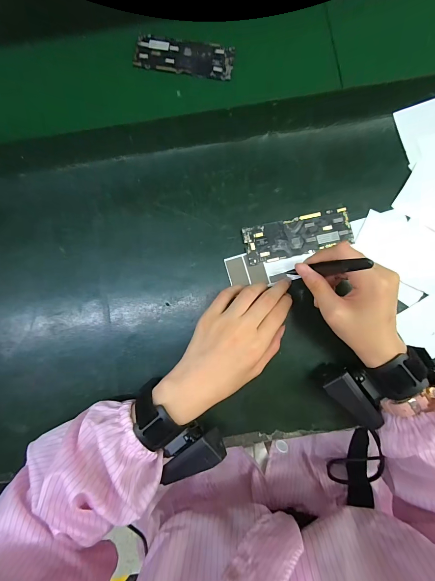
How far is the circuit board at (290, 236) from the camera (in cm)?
32.1
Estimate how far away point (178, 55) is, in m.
0.34
